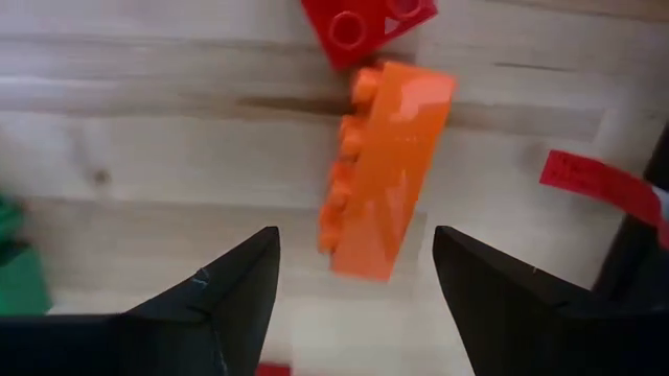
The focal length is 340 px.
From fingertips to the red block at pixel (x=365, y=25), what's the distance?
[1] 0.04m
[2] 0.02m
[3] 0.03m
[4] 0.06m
[4] 0.06m
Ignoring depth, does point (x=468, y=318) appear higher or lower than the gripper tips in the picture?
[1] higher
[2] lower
[2] lower
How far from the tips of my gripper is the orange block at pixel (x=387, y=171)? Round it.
0.03m
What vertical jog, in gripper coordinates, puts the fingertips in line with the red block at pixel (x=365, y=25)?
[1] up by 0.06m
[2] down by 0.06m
[1] up by 0.06m
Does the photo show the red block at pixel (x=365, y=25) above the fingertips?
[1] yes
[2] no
[1] yes
